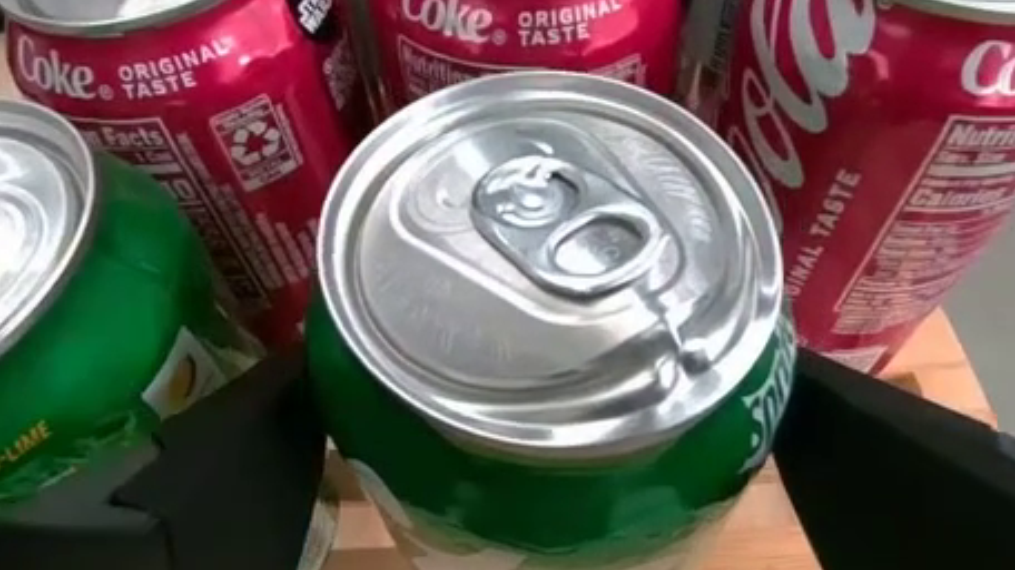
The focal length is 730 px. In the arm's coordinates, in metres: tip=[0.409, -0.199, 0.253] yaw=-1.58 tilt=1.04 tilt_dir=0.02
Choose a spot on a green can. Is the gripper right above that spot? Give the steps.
Green can: pixel (546, 357)
Going straight down, the gripper lands at: (564, 368)
Error right in the image ≈ -0.004 m
Error up in the image ≈ -0.015 m
Image right, in the arm's axes = (cos(yaw), sin(yaw)) = (cos(-1.58), sin(-1.58)) = (-0.009, -1.000)
Image up, in the arm's axes = (-sin(yaw), cos(yaw)) = (1.000, -0.009)
Move = error right × image right + error up × image up = -0.004 × (-0.009, -1.000) + (-0.015) × (1.000, -0.009) = (-0.015, 0.004) m
New position = tip + move = (0.409, -0.199) + (-0.015, 0.004) = (0.394, -0.195) m
Distance to move = √((-0.015)² + 0.004²) = 0.016 m
Lined up (within 0.02 m)? 0.016 < 0.02, so yes
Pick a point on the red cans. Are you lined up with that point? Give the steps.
Red cans: pixel (170, 67)
Going straight down, the gripper lands at: (564, 368)
Error right in the image ≈ -0.064 m
Error up in the image ≈ 0.045 m
Image right, in the arm's axes = (cos(yaw), sin(yaw)) = (cos(-1.58), sin(-1.58)) = (-0.009, -1.000)
Image up, in the arm's axes = (-sin(yaw), cos(yaw)) = (1.000, -0.009)
Move = error right × image right + error up × image up = -0.064 × (-0.009, -1.000) + 0.045 × (1.000, -0.009) = (0.046, 0.064) m
New position = tip + move = (0.409, -0.199) + (0.046, 0.064) = (0.455, -0.135) m
Distance to move = √(0.046² + 0.064²) = 0.079 m
Lined up (within 0.02 m)? 0.079 ≥ 0.02, so no
